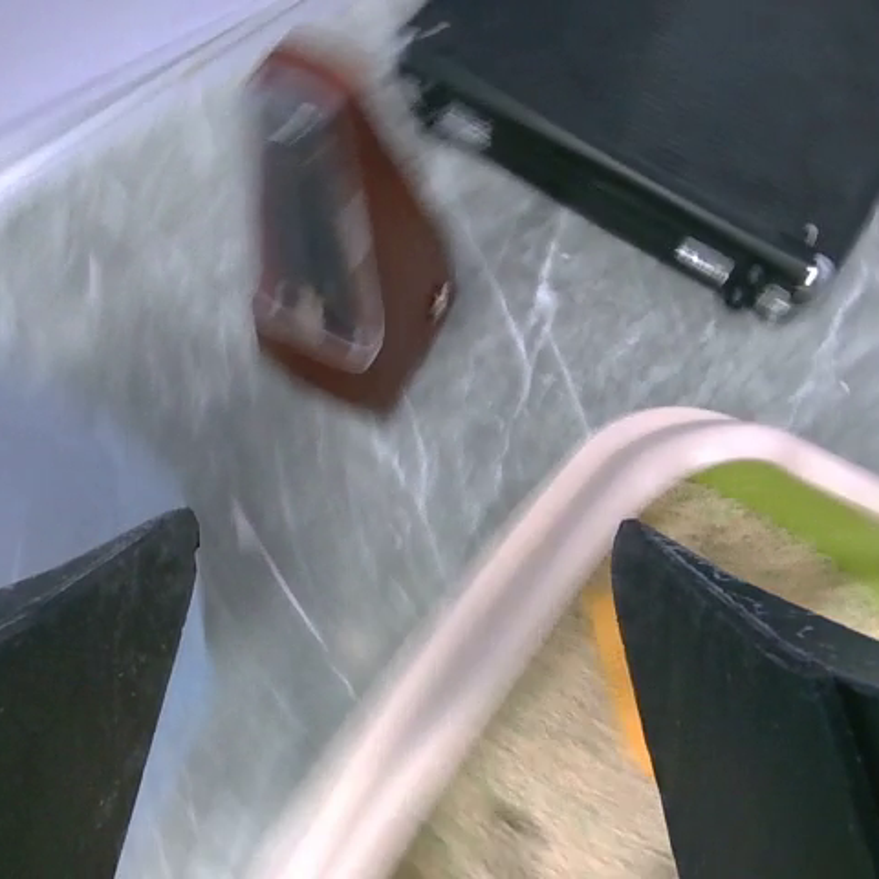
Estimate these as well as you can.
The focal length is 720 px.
For the polished wood metronome seen at (x=356, y=292), the width is 9 centimeters.
The estimated depth of the polished wood metronome seen at (x=356, y=292) from the camera is 35 centimeters.
